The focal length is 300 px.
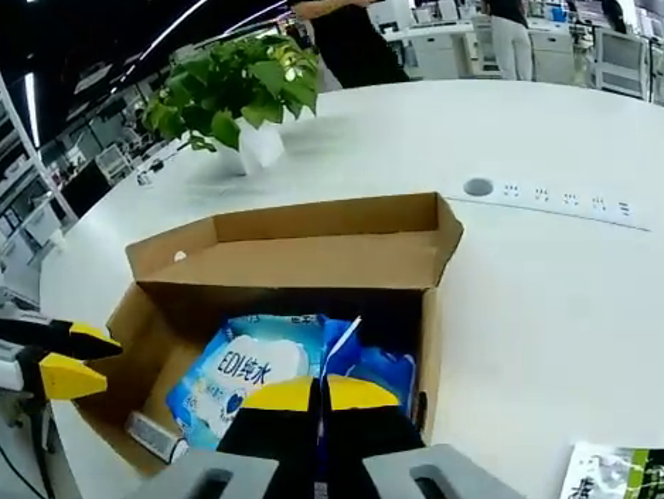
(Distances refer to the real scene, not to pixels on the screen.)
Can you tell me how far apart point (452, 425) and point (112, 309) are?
52.7cm

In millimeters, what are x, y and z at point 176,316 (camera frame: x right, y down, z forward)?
(-172, 76, 294)

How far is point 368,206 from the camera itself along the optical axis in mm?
312

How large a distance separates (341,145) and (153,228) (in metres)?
0.456

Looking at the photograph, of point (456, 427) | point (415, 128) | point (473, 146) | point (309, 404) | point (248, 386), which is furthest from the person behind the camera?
point (415, 128)

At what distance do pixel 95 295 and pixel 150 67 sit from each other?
6.359 meters

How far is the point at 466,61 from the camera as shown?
8.070ft

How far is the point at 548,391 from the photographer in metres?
0.160

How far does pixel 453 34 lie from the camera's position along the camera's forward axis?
2.128 metres

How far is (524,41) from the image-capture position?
60.23 inches

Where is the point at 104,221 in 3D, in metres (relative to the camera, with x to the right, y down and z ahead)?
(-0.816, -0.097, 0.842)

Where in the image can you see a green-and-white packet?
(619, 495)

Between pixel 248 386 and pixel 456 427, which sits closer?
pixel 248 386

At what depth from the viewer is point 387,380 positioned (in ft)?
0.531

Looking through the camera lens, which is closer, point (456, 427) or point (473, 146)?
point (456, 427)

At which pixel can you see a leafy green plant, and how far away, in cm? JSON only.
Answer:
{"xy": [237, 84], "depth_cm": 46.2}

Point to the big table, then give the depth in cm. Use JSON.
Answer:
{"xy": [574, 294], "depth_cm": 20.4}

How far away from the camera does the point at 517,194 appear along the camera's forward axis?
31.7cm

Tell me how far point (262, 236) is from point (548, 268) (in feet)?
1.078

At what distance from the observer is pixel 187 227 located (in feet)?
1.151
